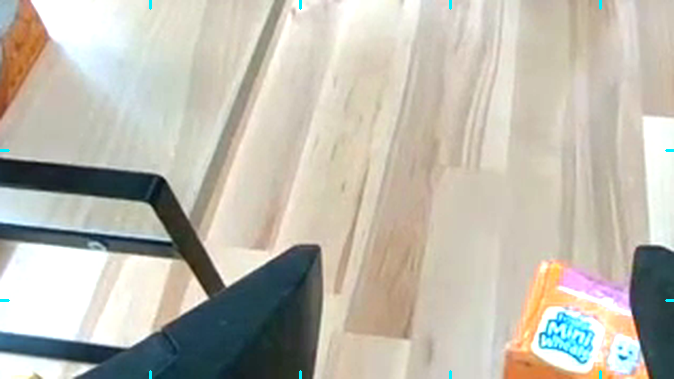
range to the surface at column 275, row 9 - 33.4 centimetres
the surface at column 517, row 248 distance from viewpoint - 40.1 centimetres
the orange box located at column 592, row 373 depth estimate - 23.3 centimetres
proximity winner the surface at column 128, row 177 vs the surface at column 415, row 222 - the surface at column 128, row 177
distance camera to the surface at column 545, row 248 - 39.8 centimetres
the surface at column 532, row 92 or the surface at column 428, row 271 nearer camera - the surface at column 428, row 271
